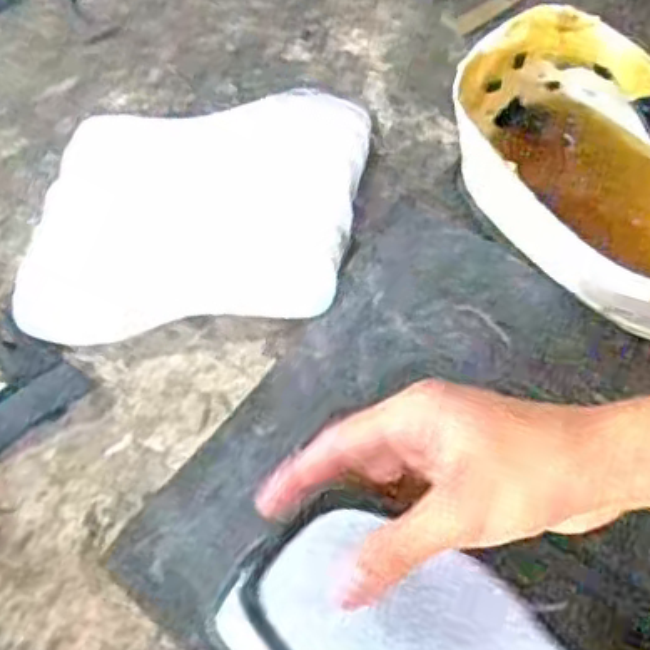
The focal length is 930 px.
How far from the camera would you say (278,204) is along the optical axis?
2.144ft

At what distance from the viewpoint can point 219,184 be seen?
669 millimetres

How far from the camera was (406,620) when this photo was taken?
0.40 meters

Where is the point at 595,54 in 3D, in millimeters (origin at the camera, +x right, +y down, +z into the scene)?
(171, -171, 556)

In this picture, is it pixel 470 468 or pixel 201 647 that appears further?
pixel 201 647

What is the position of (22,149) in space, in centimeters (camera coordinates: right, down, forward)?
(-22.6, -13.4, 72.1)

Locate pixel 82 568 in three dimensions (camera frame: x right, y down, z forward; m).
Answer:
(-0.147, 0.148, 0.620)

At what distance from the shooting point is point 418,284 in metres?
0.62

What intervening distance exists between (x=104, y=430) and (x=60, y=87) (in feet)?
0.91

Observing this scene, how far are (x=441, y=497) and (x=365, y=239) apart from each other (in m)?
0.29

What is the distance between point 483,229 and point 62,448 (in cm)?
31.4

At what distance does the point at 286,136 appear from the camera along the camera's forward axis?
2.163 ft

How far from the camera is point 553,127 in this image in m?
0.63

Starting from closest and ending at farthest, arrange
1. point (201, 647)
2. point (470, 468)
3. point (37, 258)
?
point (470, 468), point (201, 647), point (37, 258)

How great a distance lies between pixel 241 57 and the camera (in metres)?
0.73

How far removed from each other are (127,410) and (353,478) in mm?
267

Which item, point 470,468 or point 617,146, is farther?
point 617,146

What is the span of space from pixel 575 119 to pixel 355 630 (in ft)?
1.27

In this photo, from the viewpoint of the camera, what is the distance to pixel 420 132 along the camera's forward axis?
0.67m

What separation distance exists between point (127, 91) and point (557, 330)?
38.0cm

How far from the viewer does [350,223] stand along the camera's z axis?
2.073 feet

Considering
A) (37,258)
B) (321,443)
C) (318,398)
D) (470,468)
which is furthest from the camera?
(37,258)

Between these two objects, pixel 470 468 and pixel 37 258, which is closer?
pixel 470 468
